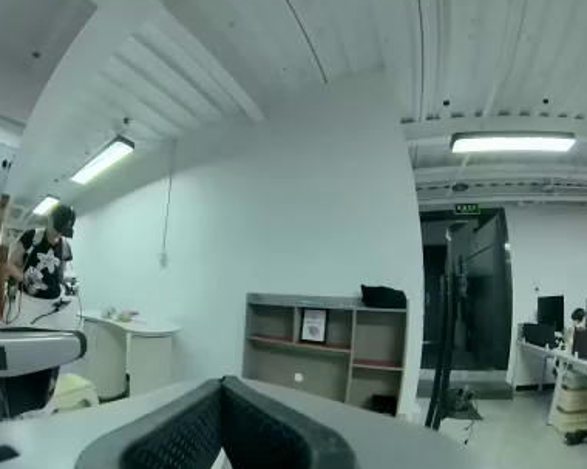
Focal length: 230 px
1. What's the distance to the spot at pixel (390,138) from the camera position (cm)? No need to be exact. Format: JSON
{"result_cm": 146}
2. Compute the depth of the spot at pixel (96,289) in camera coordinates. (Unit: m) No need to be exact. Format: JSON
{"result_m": 2.22}
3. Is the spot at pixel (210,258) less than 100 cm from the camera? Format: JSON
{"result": false}
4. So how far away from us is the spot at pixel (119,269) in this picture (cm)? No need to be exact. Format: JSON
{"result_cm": 210}
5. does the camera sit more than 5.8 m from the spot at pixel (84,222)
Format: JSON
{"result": false}
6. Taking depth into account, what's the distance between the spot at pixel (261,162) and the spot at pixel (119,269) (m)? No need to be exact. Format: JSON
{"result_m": 1.95}
